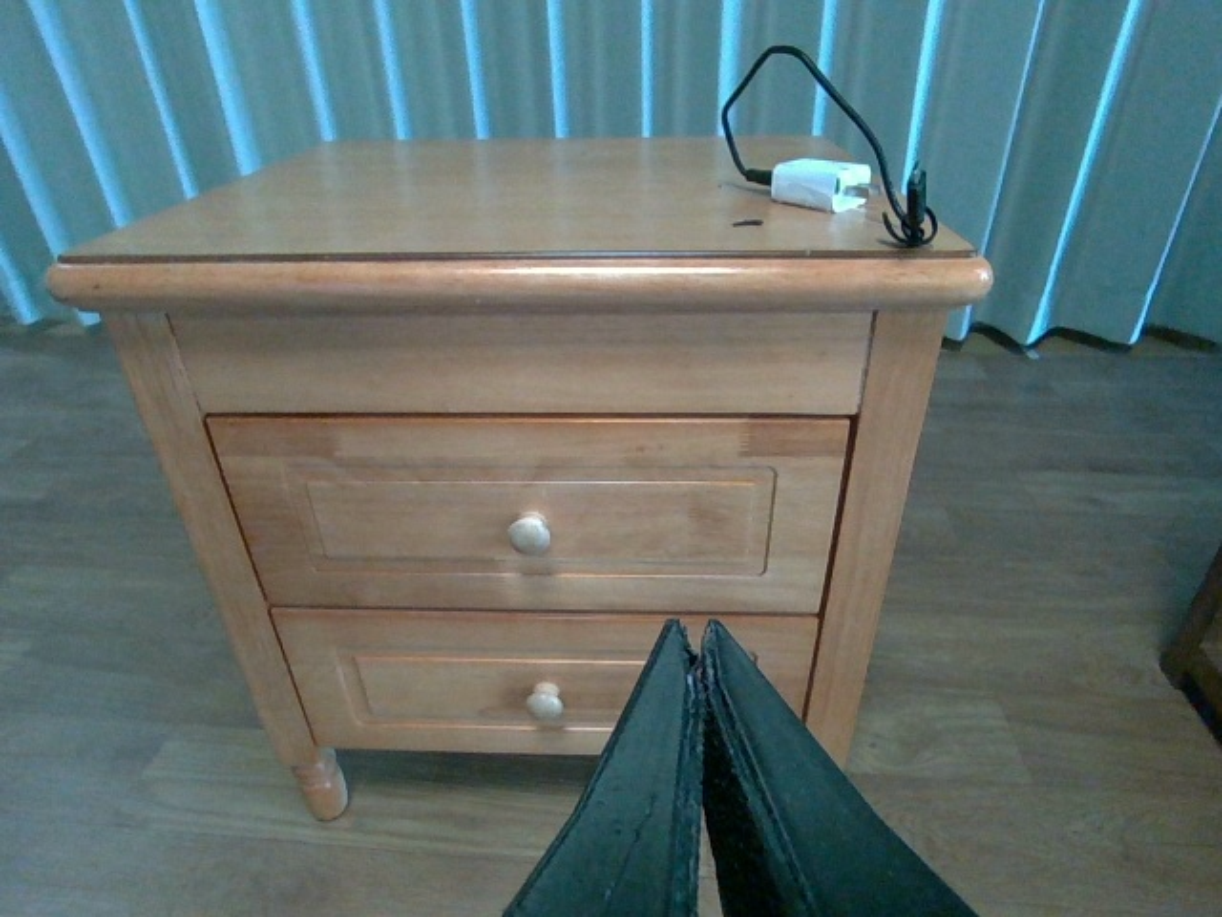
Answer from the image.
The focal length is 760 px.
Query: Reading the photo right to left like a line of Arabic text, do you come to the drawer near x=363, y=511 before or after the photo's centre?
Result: after
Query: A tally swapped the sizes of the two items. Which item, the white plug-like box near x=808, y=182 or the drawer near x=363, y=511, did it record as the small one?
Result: the drawer
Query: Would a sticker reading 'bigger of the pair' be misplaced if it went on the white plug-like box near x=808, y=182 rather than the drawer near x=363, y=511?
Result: yes
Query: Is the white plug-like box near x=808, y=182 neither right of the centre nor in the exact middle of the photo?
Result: no
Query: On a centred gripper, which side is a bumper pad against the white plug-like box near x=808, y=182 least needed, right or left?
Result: left
